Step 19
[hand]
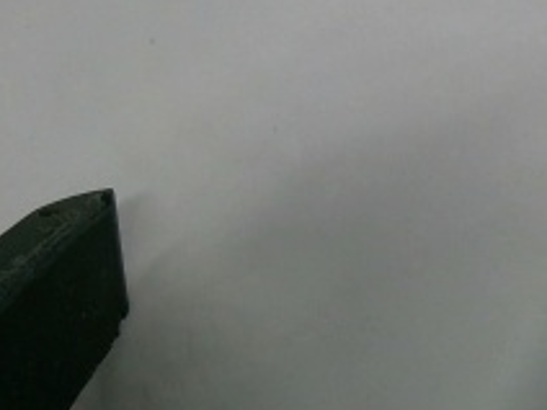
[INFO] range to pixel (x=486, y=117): 4.4 inches.
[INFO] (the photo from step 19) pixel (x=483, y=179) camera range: 4.2 inches.
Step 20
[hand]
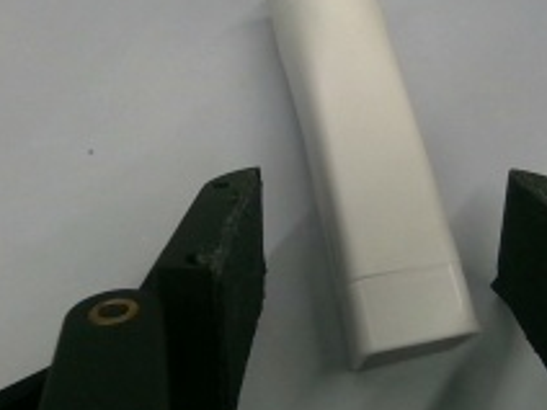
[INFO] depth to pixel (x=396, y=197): 3.9 inches.
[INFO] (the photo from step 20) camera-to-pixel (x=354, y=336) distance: 3.7 inches.
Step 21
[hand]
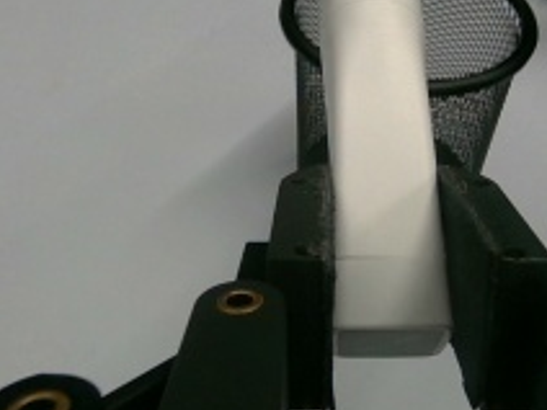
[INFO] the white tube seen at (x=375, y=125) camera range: 5.0 inches.
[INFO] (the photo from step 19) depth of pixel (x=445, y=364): 3.7 inches.
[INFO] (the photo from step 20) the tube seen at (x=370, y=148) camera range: 4.1 inches.
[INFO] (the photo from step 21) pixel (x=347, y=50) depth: 5.9 inches.
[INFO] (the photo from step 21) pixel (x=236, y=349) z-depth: 2.5 inches.
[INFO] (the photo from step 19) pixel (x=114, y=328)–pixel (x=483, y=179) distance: 2.9 inches.
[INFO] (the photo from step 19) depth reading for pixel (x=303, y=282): 4.1 inches.
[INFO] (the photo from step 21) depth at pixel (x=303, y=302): 3.1 inches.
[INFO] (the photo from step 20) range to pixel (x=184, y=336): 2.8 inches.
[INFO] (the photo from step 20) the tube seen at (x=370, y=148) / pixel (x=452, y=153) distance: 1.1 inches.
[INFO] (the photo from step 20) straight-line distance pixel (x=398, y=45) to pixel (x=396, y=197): 2.1 inches.
